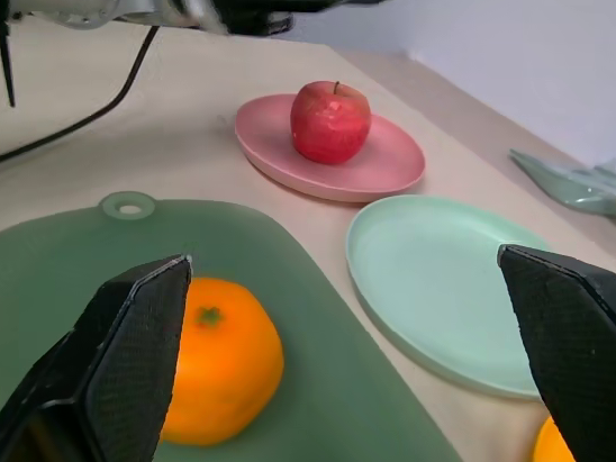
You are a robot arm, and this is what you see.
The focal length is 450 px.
### Quick one: depth of the spot at pixel (478, 162)?
I'd say 53.5 cm.

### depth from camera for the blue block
The camera can't see the blue block from here.

### Need the farther of the spot at pixel (528, 344) and the spot at pixel (537, 146) from the camera.
The farther one is the spot at pixel (537, 146).

